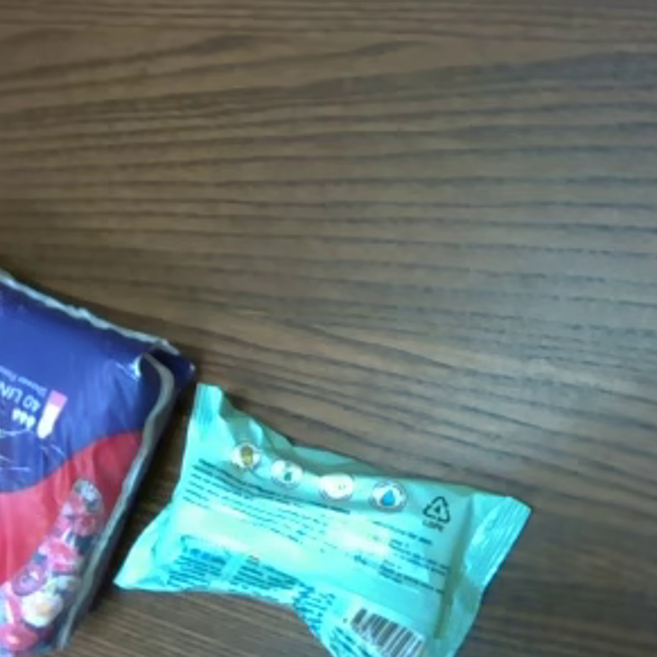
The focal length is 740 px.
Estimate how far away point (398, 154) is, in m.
0.29
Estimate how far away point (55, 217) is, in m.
0.34
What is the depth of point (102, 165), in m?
0.33
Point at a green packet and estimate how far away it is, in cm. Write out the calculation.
Location: (296, 529)
Edge pixels: (184, 473), (470, 622)
Span in the image = √((470 - 184)² + (622 - 473)²) = 322 px
Real span ≈ 11.3 cm
Depth = focal length × real span / span in the image = 740 × 11.3 / 322 = 26.0 cm
